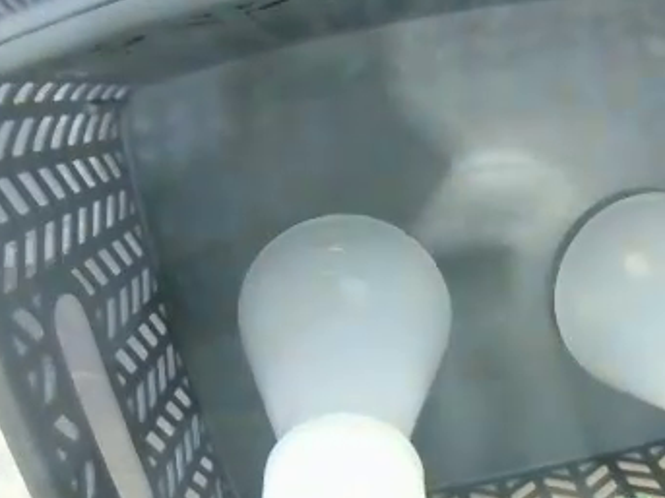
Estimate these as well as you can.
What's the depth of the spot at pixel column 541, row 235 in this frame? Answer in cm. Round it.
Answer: 28 centimeters
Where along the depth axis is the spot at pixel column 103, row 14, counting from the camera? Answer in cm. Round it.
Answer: 15 centimeters
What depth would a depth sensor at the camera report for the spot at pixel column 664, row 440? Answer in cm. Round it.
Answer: 30 centimeters
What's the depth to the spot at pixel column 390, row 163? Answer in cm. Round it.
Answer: 27 centimeters
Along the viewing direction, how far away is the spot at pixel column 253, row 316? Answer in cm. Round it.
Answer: 26 centimeters
